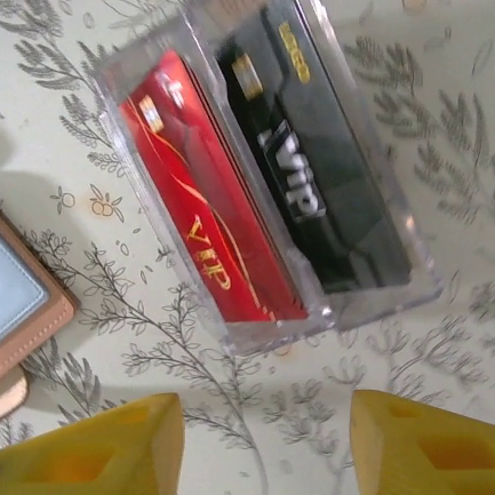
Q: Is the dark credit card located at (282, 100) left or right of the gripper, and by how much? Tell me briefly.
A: Close to 0.5 centimetres to the right.
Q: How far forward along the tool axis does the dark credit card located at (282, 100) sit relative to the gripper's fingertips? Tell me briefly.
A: 6.6 centimetres in the pointing direction.
